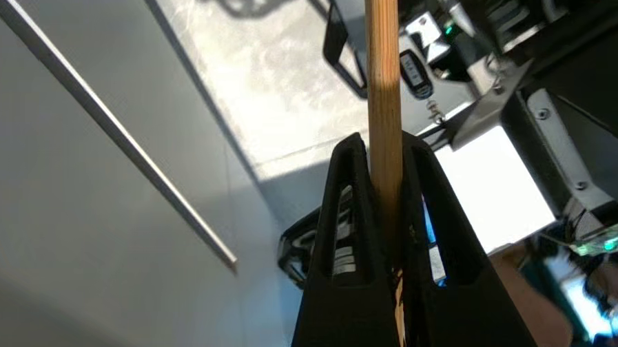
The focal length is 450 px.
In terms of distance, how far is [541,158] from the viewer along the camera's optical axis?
40.3cm

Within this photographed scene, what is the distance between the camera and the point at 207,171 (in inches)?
32.19

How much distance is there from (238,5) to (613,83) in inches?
29.93

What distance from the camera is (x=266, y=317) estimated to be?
2.818ft

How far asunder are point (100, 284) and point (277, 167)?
3.082 feet

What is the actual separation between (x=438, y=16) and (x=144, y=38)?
0.476 meters

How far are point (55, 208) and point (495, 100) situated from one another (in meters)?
0.388

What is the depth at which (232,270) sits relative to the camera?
0.768 metres

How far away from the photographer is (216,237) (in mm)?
744

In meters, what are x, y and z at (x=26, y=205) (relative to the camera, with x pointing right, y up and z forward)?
(-0.207, -0.024, 0.347)

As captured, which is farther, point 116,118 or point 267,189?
point 267,189

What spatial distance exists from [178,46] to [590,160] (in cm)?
82.8

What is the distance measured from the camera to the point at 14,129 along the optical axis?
0.364 metres

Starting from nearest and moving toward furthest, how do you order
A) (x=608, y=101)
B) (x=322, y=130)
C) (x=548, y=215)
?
1. (x=608, y=101)
2. (x=548, y=215)
3. (x=322, y=130)

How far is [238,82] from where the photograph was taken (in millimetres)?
1070

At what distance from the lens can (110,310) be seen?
1.300 ft

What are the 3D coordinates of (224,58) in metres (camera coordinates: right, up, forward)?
(-0.188, 0.253, 1.012)

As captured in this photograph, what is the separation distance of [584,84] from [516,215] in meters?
0.148

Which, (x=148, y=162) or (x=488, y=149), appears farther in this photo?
(x=148, y=162)

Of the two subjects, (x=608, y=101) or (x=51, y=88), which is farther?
(x=51, y=88)

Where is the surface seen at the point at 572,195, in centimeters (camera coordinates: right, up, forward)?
(25.7, -2.2, 41.9)

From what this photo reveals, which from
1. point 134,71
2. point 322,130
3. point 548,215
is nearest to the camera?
point 548,215

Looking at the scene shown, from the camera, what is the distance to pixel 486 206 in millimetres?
426
